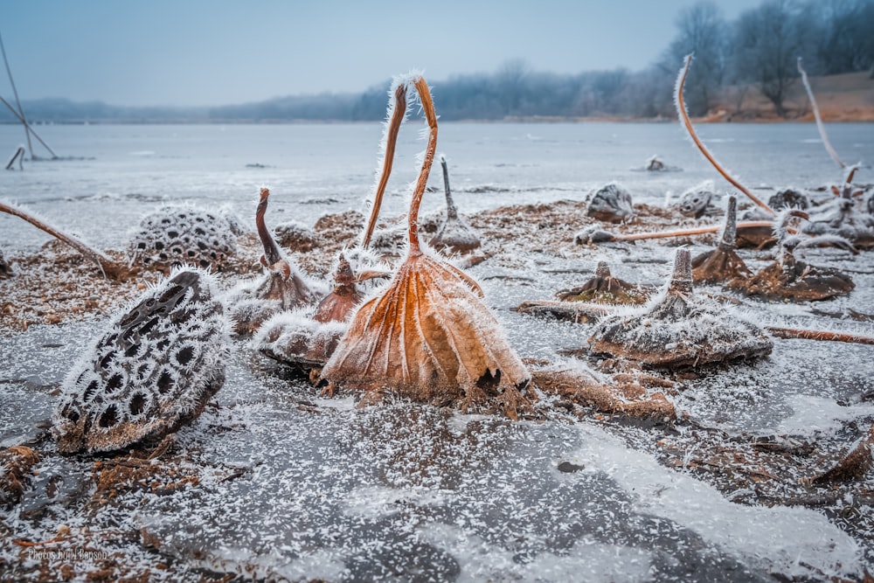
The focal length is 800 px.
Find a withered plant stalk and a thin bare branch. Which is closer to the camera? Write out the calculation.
Withered plant stalk: at (387, 160), depth ~ 46.6 cm
Thin bare branch: at (818, 117), depth ~ 94.3 cm
Comparison: 46.6 < 94.3
Answer: withered plant stalk
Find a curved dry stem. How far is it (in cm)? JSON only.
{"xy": [425, 163], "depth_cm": 44.0}
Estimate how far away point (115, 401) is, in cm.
38.9
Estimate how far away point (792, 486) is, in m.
0.377
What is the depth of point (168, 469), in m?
0.382
